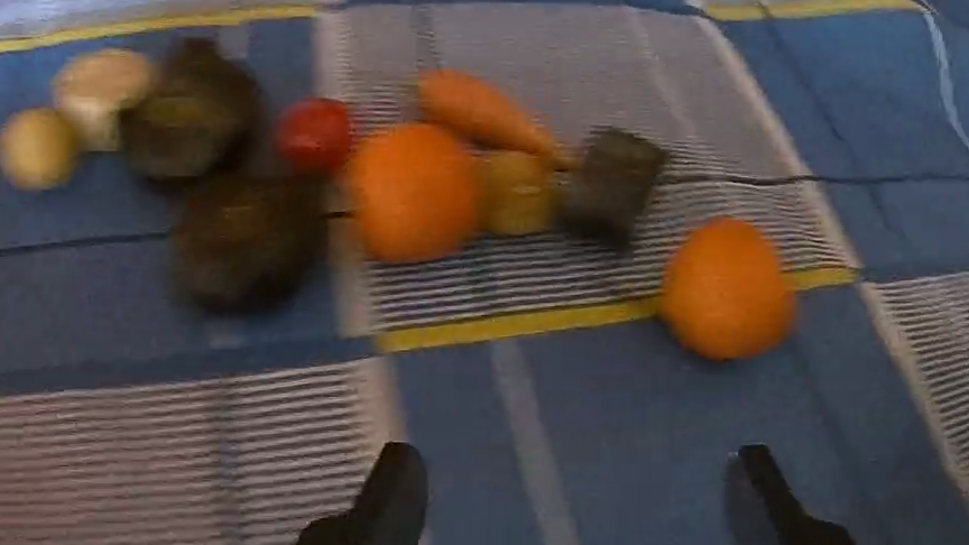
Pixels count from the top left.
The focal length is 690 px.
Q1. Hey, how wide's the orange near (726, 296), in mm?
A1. 37

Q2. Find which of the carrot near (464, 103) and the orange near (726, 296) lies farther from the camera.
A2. carrot

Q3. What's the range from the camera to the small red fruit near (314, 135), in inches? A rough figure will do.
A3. 8

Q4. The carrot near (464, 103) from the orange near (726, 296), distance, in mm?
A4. 108

